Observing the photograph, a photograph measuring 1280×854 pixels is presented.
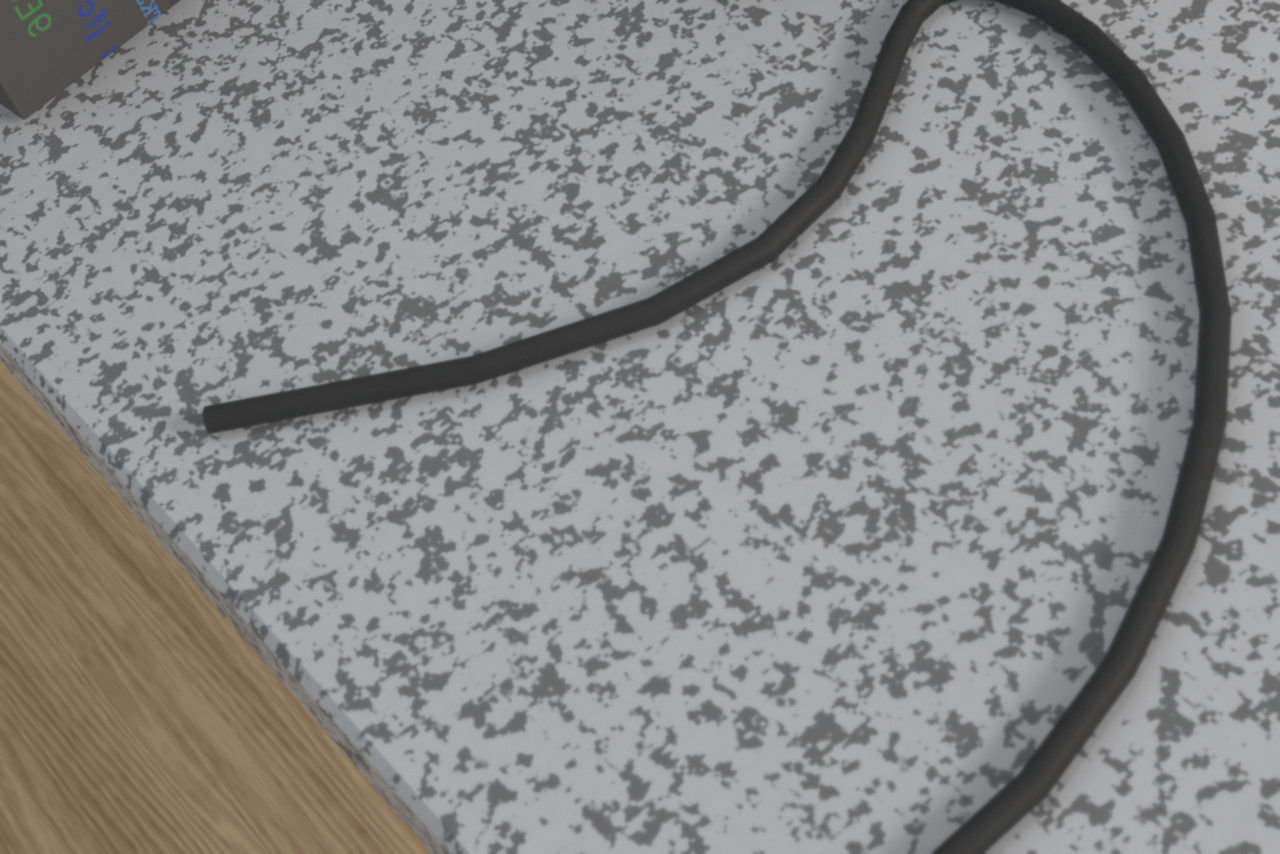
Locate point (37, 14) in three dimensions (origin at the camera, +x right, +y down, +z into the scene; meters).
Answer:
(-0.124, -0.085, 0.431)

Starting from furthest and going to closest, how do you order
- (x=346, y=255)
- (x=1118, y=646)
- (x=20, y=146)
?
(x=20, y=146) > (x=346, y=255) > (x=1118, y=646)

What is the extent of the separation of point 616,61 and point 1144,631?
6.62 inches

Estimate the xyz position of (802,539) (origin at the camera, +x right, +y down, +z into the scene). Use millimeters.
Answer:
(26, 18, 335)

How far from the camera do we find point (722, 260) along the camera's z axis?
369mm

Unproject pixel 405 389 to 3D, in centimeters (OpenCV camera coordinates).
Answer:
(-4.1, -0.7, 36.8)

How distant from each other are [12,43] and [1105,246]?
22.6cm

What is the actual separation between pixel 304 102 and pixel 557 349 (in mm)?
97

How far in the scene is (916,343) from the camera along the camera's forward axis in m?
0.355

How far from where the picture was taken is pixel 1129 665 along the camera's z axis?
0.999 ft

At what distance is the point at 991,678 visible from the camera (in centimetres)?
31.3

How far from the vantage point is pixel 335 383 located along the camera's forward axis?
37.0cm

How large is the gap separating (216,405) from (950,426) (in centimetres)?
13.0

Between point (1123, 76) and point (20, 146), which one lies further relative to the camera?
point (20, 146)

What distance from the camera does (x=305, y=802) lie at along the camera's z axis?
4.079ft

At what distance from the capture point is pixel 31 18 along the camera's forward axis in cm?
43.1

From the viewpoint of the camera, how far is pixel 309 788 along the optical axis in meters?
1.249

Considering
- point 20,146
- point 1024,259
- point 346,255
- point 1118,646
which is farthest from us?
point 20,146

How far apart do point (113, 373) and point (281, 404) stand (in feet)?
0.133

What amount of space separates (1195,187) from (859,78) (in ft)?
0.234

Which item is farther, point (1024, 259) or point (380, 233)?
point (380, 233)

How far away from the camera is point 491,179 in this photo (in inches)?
15.80
